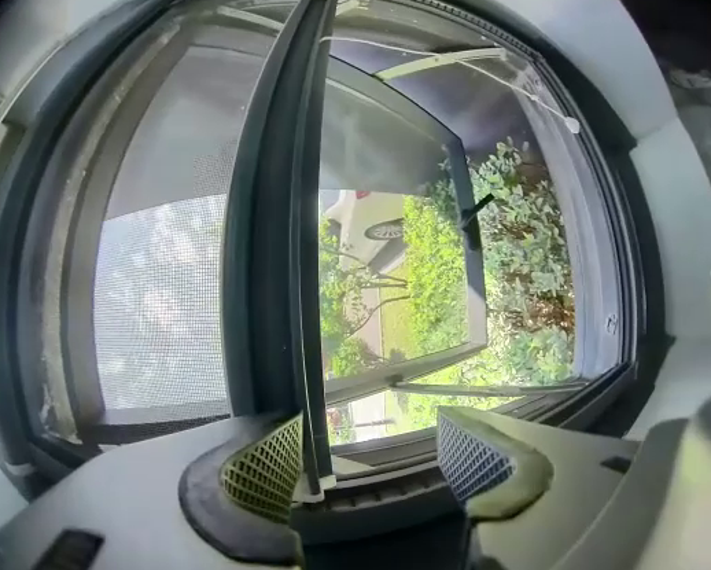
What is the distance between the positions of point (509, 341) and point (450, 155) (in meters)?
0.598

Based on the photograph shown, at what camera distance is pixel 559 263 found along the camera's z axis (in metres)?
0.383

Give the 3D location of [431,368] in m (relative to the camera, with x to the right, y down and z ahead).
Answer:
(0.149, 0.163, 0.369)

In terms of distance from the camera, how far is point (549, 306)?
409 millimetres

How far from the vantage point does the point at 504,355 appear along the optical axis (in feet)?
1.711

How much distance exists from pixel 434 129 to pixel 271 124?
1.935ft

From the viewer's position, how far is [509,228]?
20.62 inches

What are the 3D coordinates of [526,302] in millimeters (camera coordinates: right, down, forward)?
(471, 39, 471)

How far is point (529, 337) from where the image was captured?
0.455 meters

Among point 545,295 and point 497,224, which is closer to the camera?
point 545,295

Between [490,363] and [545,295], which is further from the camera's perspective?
[490,363]

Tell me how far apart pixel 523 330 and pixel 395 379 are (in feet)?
1.425

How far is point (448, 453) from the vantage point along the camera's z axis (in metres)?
0.082

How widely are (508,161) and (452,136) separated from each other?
0.628 feet

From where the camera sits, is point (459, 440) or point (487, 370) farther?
point (487, 370)

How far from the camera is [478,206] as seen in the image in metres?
0.467

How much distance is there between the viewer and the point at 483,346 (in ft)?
1.566
